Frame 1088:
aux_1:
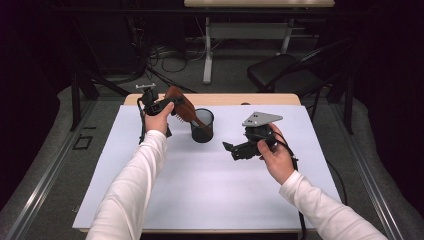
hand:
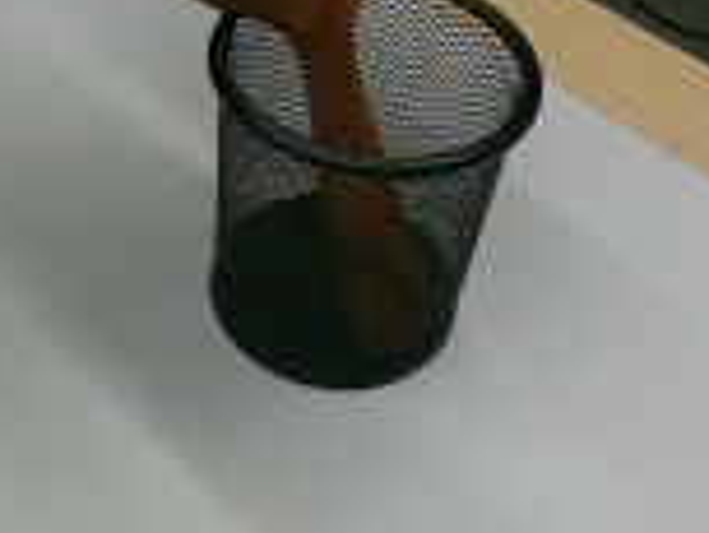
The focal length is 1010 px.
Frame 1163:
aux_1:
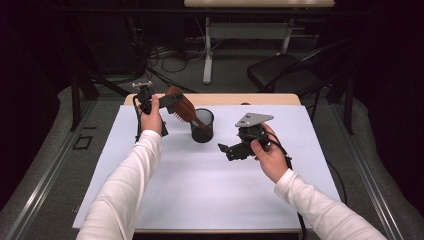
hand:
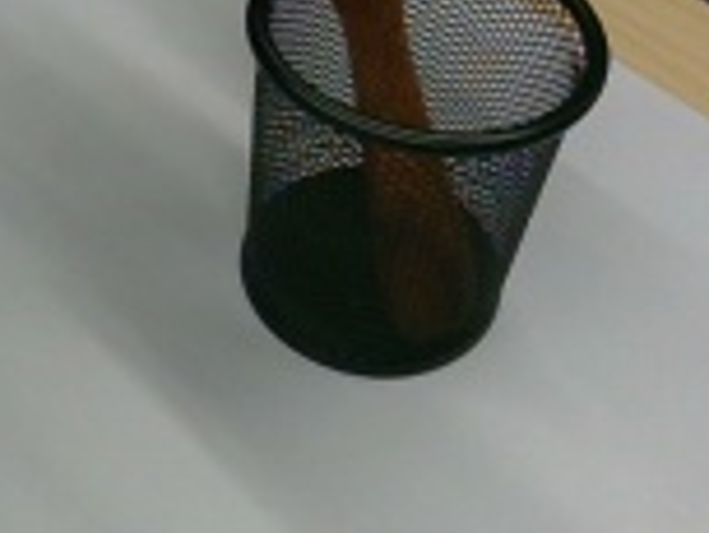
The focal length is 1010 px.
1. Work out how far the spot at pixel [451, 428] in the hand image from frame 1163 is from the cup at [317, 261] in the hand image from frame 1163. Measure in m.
0.06 meters.
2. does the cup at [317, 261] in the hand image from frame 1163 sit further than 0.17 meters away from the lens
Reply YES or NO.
YES.
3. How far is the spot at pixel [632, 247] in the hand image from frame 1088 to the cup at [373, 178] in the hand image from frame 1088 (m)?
0.16 meters.
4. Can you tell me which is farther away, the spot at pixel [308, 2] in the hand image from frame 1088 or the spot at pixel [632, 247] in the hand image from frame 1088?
The spot at pixel [632, 247] in the hand image from frame 1088.
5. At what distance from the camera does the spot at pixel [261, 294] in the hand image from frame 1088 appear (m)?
0.30 meters.
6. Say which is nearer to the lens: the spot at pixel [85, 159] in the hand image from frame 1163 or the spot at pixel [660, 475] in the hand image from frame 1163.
The spot at pixel [660, 475] in the hand image from frame 1163.
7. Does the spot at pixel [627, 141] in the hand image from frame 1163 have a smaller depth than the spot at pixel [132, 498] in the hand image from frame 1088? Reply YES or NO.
NO.
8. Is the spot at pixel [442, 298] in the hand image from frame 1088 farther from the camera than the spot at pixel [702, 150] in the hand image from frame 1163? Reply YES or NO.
NO.
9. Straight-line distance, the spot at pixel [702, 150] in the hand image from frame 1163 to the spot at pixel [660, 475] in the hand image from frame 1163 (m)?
0.14 meters.
